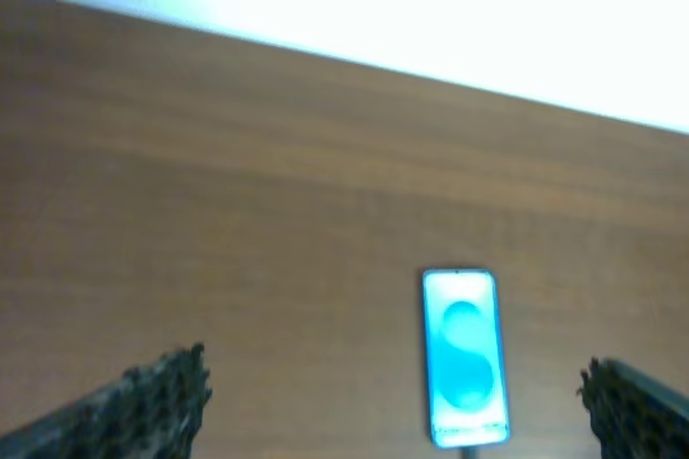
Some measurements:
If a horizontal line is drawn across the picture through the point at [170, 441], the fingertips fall above it.
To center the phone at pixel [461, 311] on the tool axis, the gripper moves 5.6 centimeters right and 17.6 centimeters down.
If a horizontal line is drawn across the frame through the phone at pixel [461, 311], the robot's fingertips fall below it.
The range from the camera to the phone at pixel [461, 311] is 40.3 centimeters.
